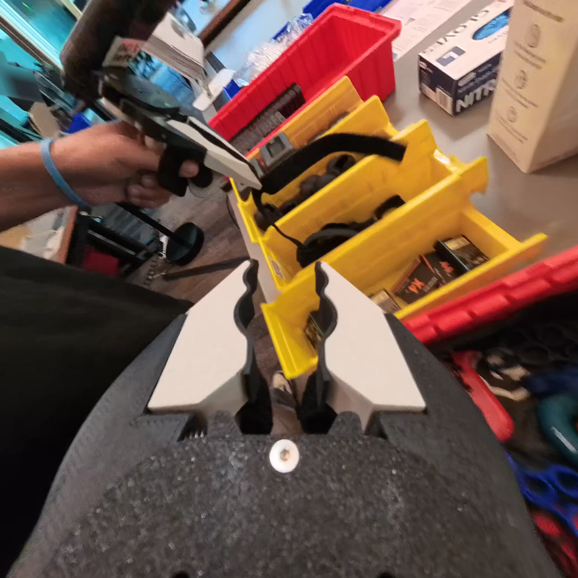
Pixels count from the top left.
Of the point at x=228, y=30 and the point at x=507, y=173, the more remote from the camera is the point at x=228, y=30.
From the point at x=454, y=59 to the point at x=307, y=318 it is forty-seven centimetres.
Looking through the camera, the point at x=339, y=248 is about thirty-one centimetres away.
Looking at the point at x=333, y=412 and the point at x=307, y=318, the one further back is the point at x=307, y=318.
Seen from the camera, of the point at x=224, y=255 and the point at x=454, y=59 the further one is the point at x=224, y=255.
